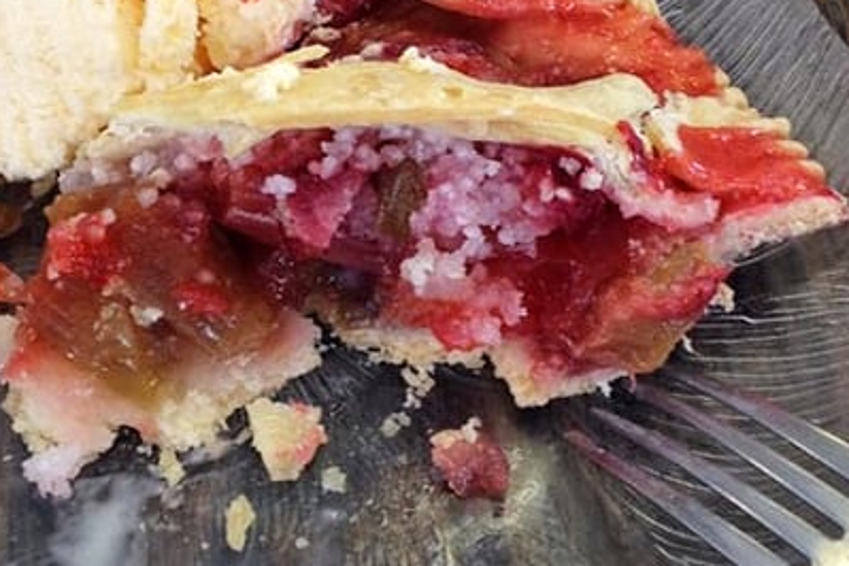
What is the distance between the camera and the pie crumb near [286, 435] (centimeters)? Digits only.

36

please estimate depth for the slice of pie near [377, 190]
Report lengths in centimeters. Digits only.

36

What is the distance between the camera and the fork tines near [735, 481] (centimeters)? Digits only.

34

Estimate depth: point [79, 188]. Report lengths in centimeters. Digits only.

37

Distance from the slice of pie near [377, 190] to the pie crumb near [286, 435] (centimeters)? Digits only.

4

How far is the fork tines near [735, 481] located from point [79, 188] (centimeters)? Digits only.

11

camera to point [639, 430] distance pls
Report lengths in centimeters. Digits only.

35

